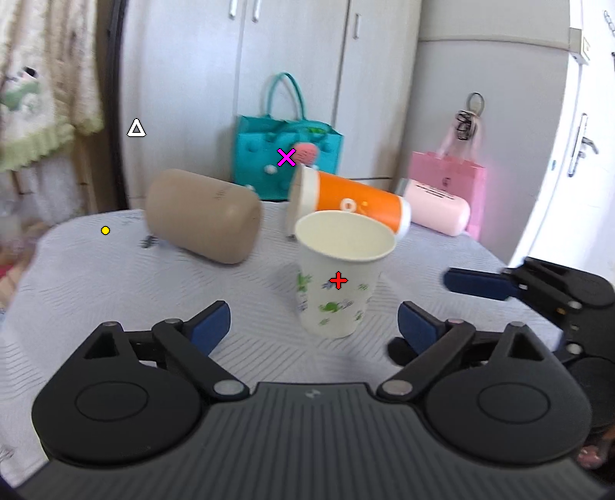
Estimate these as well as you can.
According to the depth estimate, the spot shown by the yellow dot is 280 mm from the camera.
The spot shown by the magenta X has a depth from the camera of 721 mm.
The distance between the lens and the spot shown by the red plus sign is 175 mm.
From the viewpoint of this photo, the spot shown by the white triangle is 670 mm away.
